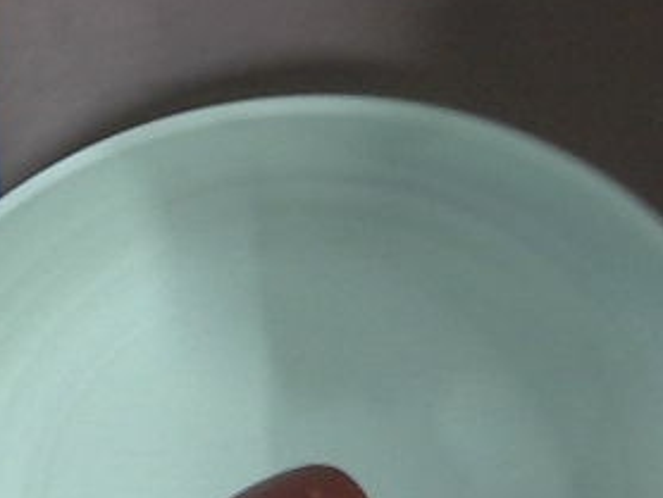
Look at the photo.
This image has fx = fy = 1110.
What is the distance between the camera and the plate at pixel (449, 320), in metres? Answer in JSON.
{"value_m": 0.235}
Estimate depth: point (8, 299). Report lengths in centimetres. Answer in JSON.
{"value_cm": 22.3}
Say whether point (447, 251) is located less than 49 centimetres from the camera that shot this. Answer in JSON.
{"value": true}
